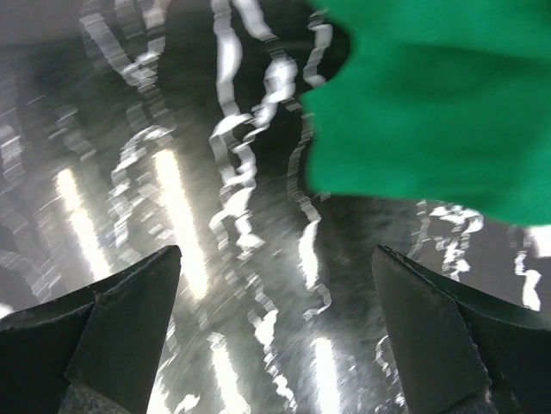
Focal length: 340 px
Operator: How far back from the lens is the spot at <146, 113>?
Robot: approximately 182 mm
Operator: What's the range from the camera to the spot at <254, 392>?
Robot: approximately 261 mm
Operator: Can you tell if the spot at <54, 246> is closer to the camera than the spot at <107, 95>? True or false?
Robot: false
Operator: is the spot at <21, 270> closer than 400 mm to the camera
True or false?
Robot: true
